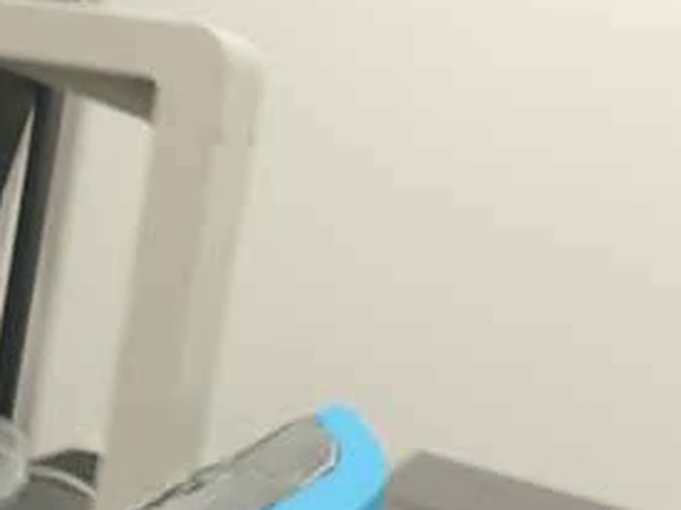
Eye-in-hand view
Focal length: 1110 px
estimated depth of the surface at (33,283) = 107.5 centimeters.
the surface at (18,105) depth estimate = 107.4 centimeters.
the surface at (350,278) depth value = 99.8 centimeters.
